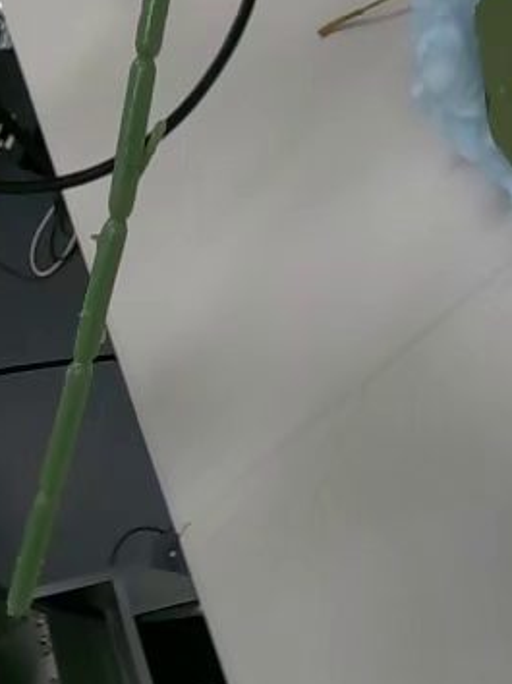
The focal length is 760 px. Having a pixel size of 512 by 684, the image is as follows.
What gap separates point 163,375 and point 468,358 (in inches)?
8.71

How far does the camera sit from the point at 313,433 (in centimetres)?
43.7

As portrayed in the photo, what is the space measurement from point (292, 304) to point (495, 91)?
0.586 ft

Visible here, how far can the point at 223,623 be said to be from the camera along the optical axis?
17.89 inches

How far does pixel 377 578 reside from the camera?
0.397 meters

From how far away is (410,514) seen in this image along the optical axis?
39.1 centimetres

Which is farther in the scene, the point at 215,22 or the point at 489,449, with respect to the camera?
the point at 215,22

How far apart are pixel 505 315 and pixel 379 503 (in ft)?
0.374

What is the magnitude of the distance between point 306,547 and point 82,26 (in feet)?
1.774

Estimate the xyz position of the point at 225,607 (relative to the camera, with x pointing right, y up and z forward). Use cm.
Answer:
(-1.9, -15.3, 45.5)

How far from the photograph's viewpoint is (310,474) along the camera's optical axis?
43.4 cm

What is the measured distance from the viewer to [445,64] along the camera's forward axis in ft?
1.066

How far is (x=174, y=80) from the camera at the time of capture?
589 millimetres

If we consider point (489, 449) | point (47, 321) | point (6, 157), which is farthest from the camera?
point (6, 157)

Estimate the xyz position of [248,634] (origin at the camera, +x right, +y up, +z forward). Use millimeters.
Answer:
(-5, -162, 442)

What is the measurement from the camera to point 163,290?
546 millimetres

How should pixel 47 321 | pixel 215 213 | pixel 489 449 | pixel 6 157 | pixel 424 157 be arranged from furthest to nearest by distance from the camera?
pixel 6 157, pixel 47 321, pixel 215 213, pixel 424 157, pixel 489 449

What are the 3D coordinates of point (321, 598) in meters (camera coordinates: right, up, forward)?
(0.034, -0.133, 0.415)

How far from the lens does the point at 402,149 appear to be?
43.6 cm

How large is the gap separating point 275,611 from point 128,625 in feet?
1.081

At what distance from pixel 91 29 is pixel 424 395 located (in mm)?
500

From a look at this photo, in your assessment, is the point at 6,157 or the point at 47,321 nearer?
the point at 47,321

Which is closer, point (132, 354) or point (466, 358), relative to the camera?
point (466, 358)
